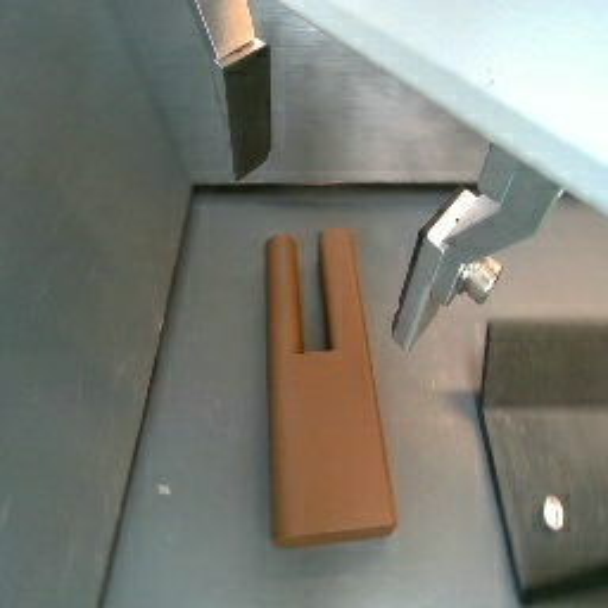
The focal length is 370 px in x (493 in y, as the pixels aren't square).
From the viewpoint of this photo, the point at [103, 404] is 0.207m away.
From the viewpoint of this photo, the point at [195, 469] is 0.216m away.
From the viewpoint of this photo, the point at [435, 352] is 0.246m away.
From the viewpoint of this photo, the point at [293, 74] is 0.297m away.
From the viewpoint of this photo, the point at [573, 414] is 0.217m away.
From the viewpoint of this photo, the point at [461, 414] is 0.227m away.
